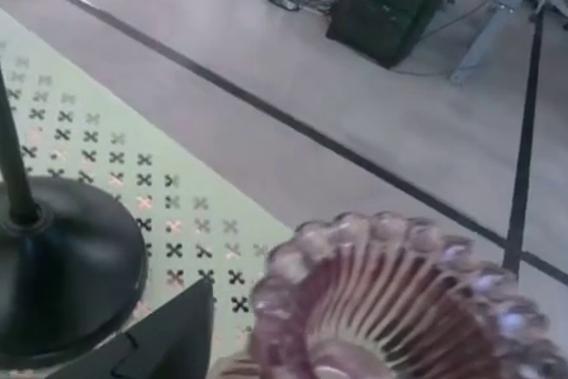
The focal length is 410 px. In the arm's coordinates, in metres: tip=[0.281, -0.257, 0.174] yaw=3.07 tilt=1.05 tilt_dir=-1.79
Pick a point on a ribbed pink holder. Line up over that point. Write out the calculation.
Ribbed pink holder: pixel (393, 341)
Spot straight below the gripper: (259, 350)
Gap right in the picture: about 0.012 m
Gap up in the picture: about -0.019 m, after correcting for the viewing angle (in raw pixels, the point is above the landing spot)
Picture right, in the arm's axes = (cos(yaw), sin(yaw)) = (cos(3.07), sin(3.07)) = (-0.997, 0.072)
Picture up, in the arm's axes = (-sin(yaw), cos(yaw)) = (-0.072, -0.997)
Move = gap right * picture right + gap up * picture up = 0.012 * (-0.997, 0.072) + (-0.019) * (-0.072, -0.997) = (-0.011, 0.020) m
Target = tip + move = (0.281, -0.257) + (-0.011, 0.020) = (0.270, -0.237) m
Distance to move = sqrt((-0.011)^2 + 0.020^2) = 0.023 m
Lined up to begin with (within 0.02 m)? 0.023 >= 0.02, so no
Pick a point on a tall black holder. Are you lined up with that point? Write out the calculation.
Tall black holder: pixel (25, 273)
Spot straight below the gripper: (259, 350)
Gap right in the picture: about -0.073 m
Gap up in the picture: about 0.010 m
Picture right, in the arm's axes = (cos(yaw), sin(yaw)) = (cos(3.07), sin(3.07)) = (-0.997, 0.072)
Picture up, in the arm's axes = (-sin(yaw), cos(yaw)) = (-0.072, -0.997)
Move = gap right * picture right + gap up * picture up = -0.073 * (-0.997, 0.072) + 0.010 * (-0.072, -0.997) = (0.072, -0.015) m
Target = tip + move = (0.281, -0.257) + (0.072, -0.015) = (0.353, -0.272) m
Distance to move = sqrt(0.072^2 + (-0.015)^2) = 0.074 m
Lined up (within 0.02 m)? 0.074 >= 0.02, so no
